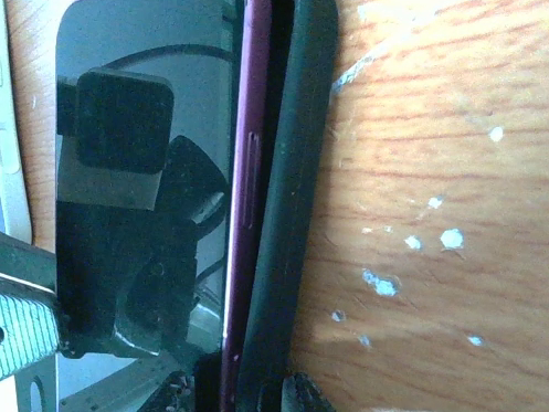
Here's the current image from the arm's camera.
Laterally, the black phone case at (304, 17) lies away from the gripper tips by 1.1 cm right.
Along the tool axis, the black phone case sits beyond the tool tip by 1.5 cm.
